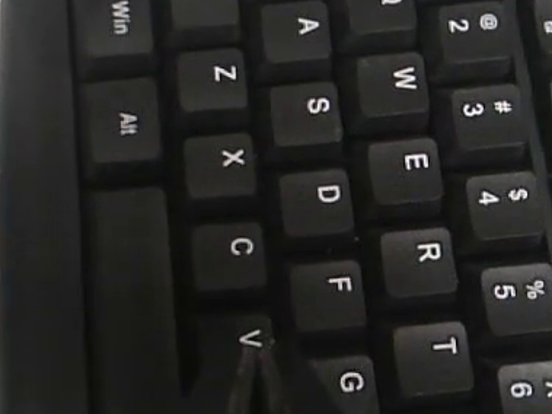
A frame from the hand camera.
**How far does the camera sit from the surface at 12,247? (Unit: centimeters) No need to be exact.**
roughly 15cm

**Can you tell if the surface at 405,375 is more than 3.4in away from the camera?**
yes

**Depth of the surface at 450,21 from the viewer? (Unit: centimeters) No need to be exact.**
roughly 16cm

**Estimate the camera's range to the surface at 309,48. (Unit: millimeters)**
roughly 154mm

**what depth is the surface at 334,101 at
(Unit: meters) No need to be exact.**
roughly 0.15m

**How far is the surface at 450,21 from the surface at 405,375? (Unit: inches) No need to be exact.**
roughly 3in

